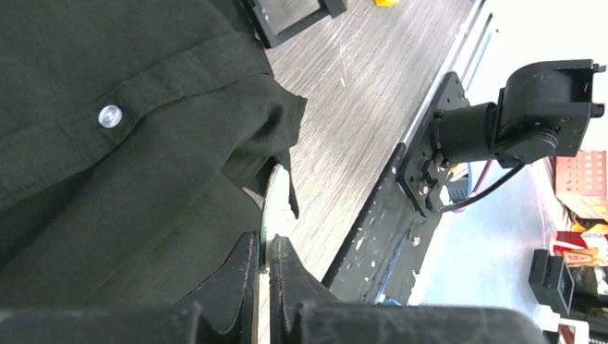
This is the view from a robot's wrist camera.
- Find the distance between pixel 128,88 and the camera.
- Its depth is about 20.1cm.
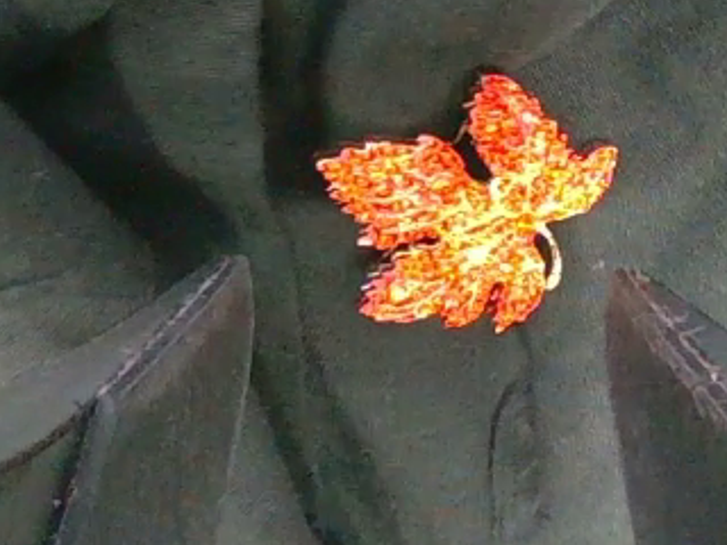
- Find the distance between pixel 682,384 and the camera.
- Its depth is about 9.9cm.
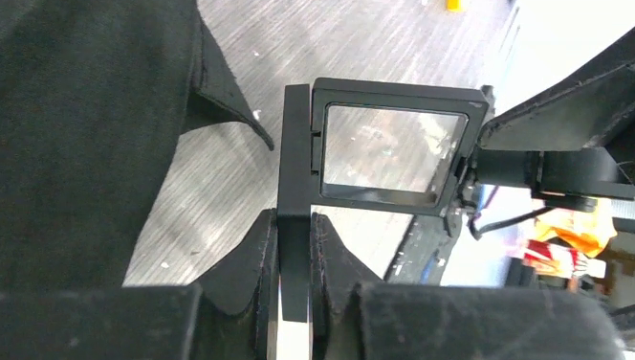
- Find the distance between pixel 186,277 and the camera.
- Its depth is about 17.7cm.
